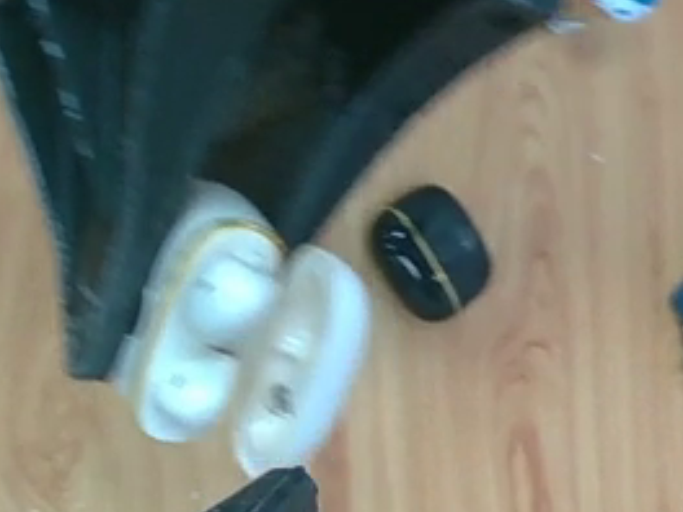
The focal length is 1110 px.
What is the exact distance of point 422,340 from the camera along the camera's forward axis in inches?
18.69

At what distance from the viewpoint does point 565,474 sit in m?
0.499

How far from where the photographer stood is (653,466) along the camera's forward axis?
52.0 cm

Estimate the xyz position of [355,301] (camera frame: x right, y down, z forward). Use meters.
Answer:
(0.004, 0.009, 0.227)

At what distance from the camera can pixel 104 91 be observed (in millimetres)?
233

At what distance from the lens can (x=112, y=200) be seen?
0.228m

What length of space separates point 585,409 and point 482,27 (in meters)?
0.331

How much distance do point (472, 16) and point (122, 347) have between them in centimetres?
9.8

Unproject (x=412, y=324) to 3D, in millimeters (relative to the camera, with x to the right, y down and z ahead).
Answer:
(31, 29, 474)

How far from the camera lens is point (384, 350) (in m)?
0.468

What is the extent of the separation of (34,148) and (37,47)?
2.1cm

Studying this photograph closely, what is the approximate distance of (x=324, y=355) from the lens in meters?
0.224

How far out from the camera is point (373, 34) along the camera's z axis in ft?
0.726

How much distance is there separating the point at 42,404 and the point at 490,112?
0.223 meters

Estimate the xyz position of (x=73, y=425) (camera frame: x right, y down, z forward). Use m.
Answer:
(-0.093, 0.061, 0.416)

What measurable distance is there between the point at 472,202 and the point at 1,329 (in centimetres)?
19.7

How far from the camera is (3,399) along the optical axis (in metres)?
0.408
